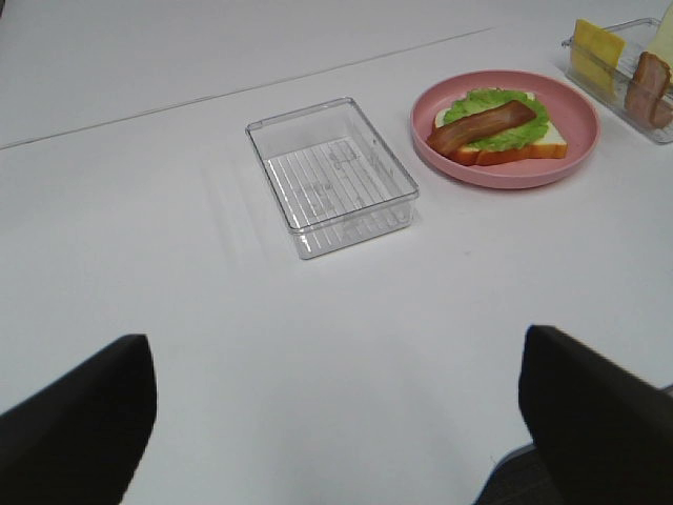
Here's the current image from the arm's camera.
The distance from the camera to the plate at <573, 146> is 59 centimetres.
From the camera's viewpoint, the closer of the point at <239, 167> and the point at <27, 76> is the point at <239, 167>.
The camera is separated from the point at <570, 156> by 58 centimetres.
